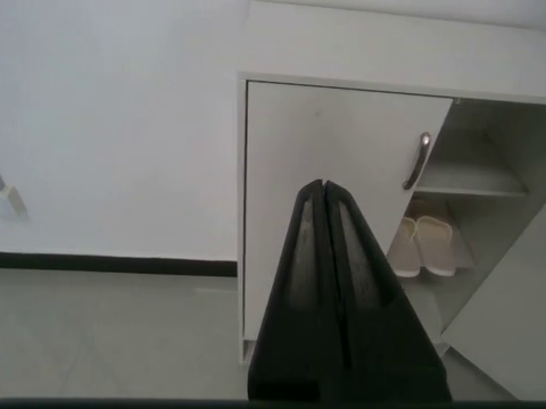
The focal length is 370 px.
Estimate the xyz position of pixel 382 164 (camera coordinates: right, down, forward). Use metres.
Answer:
(0.151, -0.055, 0.503)

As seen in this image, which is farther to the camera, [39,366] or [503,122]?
[39,366]

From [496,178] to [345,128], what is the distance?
1.304 ft

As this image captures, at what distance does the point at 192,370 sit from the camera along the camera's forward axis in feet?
3.140

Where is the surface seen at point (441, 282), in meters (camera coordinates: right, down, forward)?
(0.439, 0.203, 0.938)

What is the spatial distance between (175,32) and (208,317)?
0.736 m

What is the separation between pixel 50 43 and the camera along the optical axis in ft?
2.267

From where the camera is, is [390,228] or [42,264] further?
[42,264]

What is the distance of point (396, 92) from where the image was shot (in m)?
0.432

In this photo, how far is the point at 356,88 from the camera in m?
0.422

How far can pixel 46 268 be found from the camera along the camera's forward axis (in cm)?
111.7

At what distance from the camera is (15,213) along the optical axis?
947mm

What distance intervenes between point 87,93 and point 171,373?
2.254ft

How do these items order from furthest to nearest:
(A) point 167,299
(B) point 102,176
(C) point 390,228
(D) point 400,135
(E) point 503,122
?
(A) point 167,299 > (B) point 102,176 > (E) point 503,122 > (C) point 390,228 > (D) point 400,135

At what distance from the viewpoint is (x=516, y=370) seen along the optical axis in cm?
77.2

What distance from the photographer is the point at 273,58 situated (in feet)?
1.441

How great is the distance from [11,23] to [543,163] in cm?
95.2

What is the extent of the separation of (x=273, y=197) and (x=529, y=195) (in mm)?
472

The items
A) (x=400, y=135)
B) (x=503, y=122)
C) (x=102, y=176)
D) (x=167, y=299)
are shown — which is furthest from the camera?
(x=167, y=299)

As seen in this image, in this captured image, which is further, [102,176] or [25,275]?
[25,275]

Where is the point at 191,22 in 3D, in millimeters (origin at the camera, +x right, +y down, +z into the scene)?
(-141, -319, 659)

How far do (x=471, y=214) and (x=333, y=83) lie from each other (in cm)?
58.8

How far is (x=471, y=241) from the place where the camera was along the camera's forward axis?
818 mm
